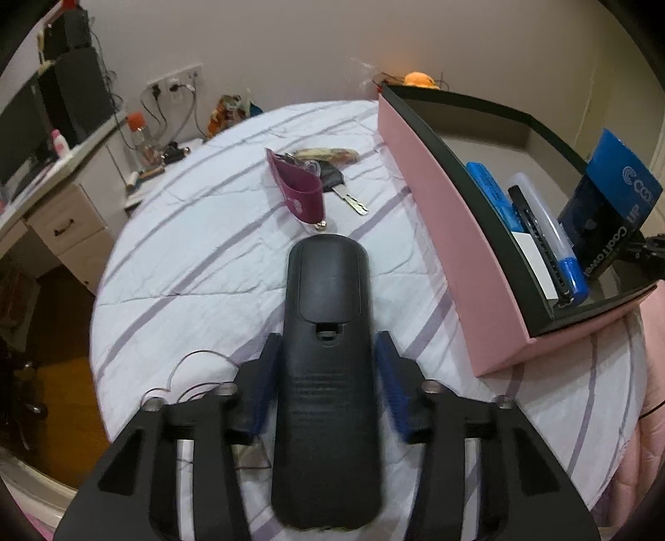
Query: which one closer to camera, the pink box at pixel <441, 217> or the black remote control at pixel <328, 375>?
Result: The black remote control.
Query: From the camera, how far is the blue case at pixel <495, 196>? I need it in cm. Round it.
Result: 17cm.
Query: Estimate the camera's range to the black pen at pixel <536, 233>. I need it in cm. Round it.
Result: 13cm.
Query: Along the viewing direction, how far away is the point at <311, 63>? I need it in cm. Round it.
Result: 82cm.
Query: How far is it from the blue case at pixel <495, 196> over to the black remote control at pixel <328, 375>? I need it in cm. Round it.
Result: 18cm.
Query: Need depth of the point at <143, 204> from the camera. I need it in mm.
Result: 203mm.
